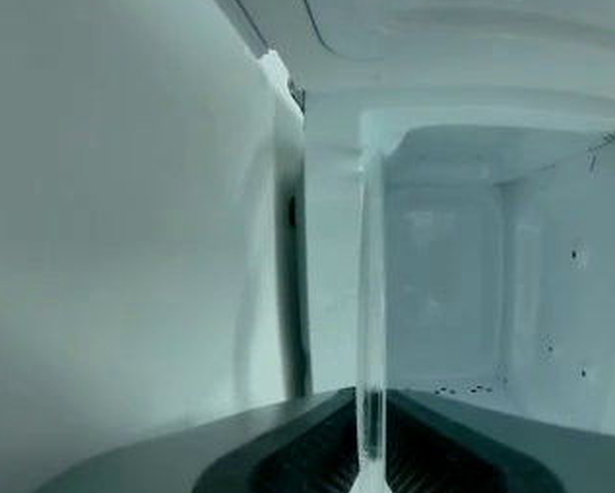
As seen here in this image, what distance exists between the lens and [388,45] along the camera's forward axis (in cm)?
8.5

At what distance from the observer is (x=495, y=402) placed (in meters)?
0.278

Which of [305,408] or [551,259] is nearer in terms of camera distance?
[305,408]

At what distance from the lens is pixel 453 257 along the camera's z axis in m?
0.335

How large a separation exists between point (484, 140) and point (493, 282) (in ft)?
0.681

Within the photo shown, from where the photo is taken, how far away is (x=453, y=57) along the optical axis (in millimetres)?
84

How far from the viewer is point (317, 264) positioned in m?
0.138

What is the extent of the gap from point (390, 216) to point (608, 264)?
247 millimetres

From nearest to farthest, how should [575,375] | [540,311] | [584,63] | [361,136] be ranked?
1. [584,63]
2. [361,136]
3. [575,375]
4. [540,311]

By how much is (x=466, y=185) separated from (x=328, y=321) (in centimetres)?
27.8

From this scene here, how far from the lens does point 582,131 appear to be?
4.44 inches

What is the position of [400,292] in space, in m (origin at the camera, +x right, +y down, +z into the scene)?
(0.118, 0.060, 0.358)

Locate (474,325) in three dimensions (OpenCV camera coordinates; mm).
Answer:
(212, 105, 330)

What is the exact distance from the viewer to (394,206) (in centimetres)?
35.4

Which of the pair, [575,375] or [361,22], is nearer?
[361,22]

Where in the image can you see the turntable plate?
[371, 307]

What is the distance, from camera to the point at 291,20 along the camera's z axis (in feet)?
0.251

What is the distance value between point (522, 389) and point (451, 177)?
273mm
